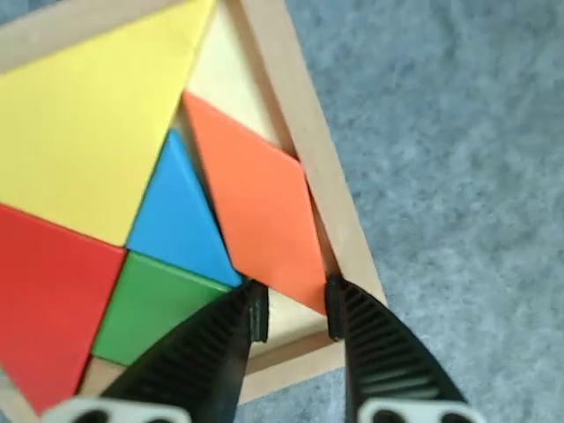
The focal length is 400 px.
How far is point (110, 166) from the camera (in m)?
0.100
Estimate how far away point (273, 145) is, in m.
0.105
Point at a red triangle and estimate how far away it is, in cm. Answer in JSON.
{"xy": [44, 300], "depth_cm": 11.1}
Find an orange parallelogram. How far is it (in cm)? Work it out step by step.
Location: (256, 206)
Endpoints: (215, 214), (308, 188)
Apparent span = sqrt((308 - 215)^2 + (214 - 188)^2) = 97 px
Actual span: about 2.7 cm
Depth = focal length * actual span / apparent span = 400 * 2.7 / 97 = 11.1 cm
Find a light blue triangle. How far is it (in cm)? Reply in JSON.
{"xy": [177, 221], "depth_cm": 10.8}
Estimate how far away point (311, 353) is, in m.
0.126
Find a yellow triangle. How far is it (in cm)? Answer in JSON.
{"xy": [87, 122], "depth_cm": 9.6}
